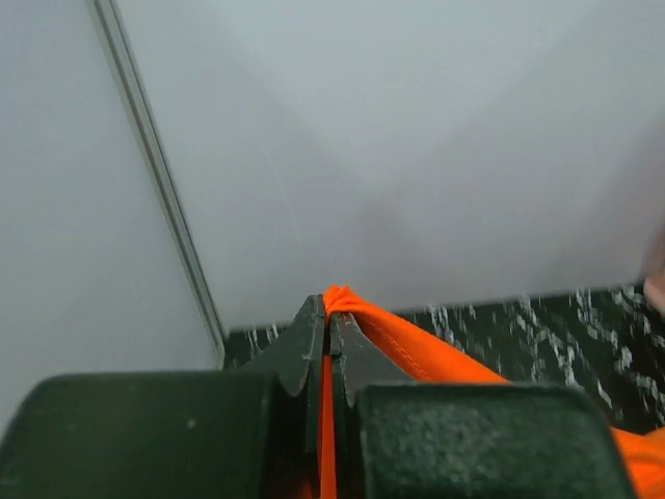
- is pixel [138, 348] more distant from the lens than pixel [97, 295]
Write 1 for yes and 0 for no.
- 1
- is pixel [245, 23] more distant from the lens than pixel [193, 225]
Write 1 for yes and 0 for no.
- 0
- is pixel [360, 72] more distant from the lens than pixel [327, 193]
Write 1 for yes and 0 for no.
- 0
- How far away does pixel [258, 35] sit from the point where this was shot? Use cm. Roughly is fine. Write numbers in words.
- Sixty-four centimetres
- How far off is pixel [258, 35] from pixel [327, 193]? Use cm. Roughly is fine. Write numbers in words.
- Thirty centimetres
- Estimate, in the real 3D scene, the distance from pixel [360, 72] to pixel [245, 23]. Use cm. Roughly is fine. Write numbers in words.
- Twenty centimetres
